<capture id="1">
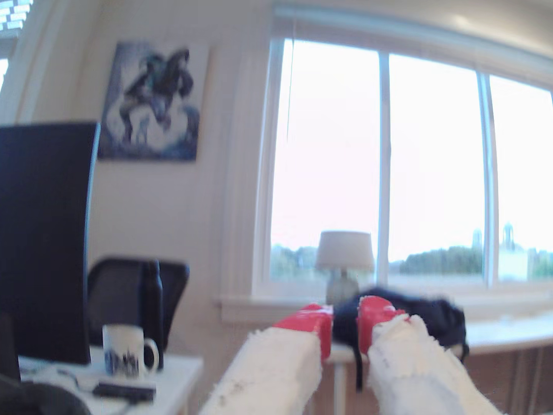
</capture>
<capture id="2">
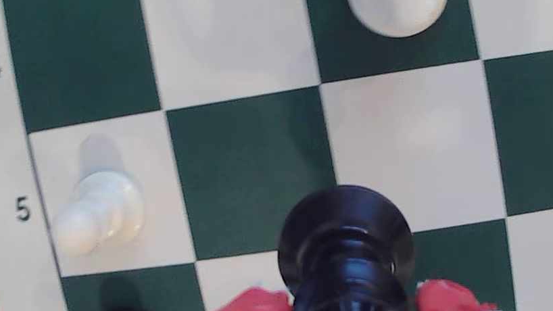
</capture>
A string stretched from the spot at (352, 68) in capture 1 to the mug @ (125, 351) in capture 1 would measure five feet.
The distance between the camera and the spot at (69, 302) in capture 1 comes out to two feet.
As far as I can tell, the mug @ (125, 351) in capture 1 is three feet from the camera.
